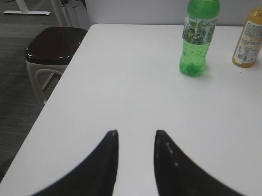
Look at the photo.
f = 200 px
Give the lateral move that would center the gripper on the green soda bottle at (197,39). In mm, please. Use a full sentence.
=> Compared with the fingertips, the green soda bottle at (197,39) sits off to the side by 125 millimeters to the right.
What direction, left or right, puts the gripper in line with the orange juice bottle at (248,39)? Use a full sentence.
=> Compared with the jaws, the orange juice bottle at (248,39) is off to the right.
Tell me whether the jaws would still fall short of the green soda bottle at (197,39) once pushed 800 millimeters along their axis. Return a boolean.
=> false
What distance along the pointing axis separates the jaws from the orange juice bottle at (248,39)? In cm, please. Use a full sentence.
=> The along-axis distance from the fingertips to the orange juice bottle at (248,39) works out to 35.0 centimeters.
